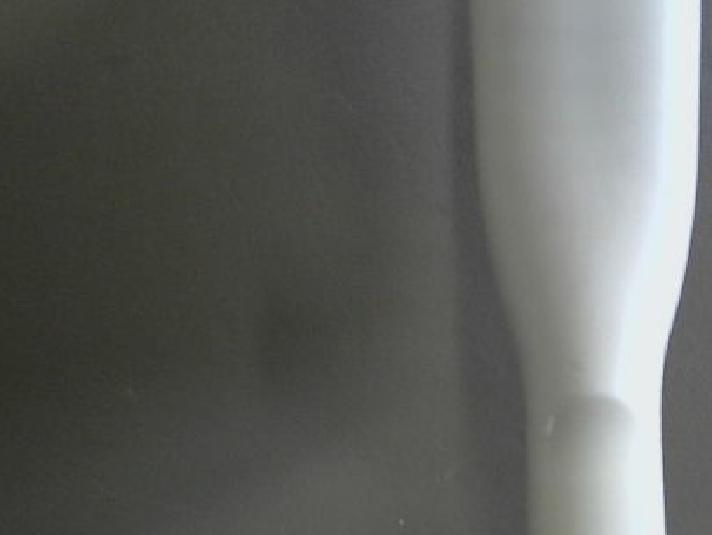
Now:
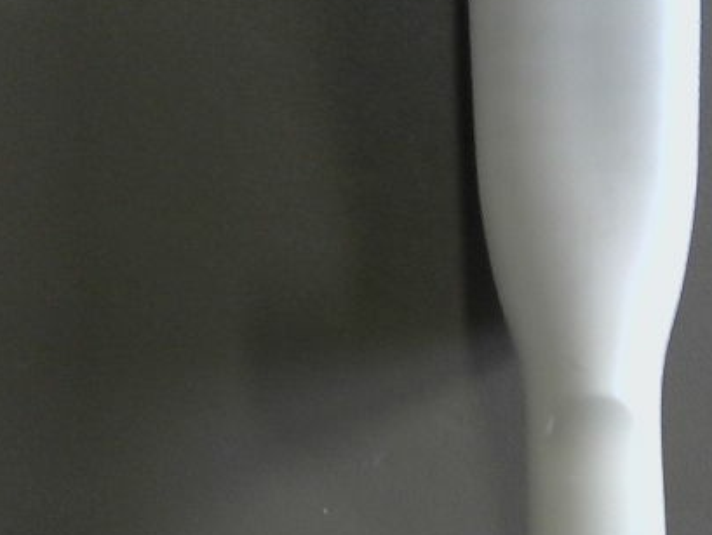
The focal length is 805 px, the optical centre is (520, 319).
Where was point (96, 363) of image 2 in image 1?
[195, 390]
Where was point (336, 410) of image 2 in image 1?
[410, 431]
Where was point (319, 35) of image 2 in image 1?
[397, 99]
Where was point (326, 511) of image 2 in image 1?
[400, 523]
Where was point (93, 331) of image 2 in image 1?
[192, 362]
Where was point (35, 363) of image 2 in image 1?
[139, 391]
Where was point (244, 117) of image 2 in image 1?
[330, 171]
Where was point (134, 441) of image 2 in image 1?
[228, 461]
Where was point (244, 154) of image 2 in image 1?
[330, 203]
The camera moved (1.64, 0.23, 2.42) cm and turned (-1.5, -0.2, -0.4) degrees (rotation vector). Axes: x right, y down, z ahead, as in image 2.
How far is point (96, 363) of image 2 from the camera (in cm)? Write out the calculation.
In image 1: (195, 390)
Lens distortion: small
Without the rotation = (195, 390) rotated by (1.5, 0.2, 0.4) degrees = (198, 366)
Parallax in x = 198 - 96 = 102 px
Pixels from centre = 198 - 520 = -322 px
Depth = (focal length · move right - pixels from centre · move ahead) / parallax = (805 · 1.64 - (-322) · 2.42) / 102 = (1320.2 - (-779.24)) / 102 = 2099.44 / 102 = 20.6 cm
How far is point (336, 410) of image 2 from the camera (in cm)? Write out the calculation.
In image 1: (410, 431)
Lens distortion: small
Without the rotation = (410, 431) rotated by (1.5, 0.2, 0.4) degrees = (413, 409)
Parallax in x = 413 - 336 = 77 px
Pixels from centre = 413 - 520 = -107 px
Depth = (focal length · move right - pixels from centre · move ahead) / parallax = (805 · 1.64 - (-107) · 2.42) / 77 = (1320.2 - (-258.94)) / 77 = 1579.14 / 77 = 20.5 cm
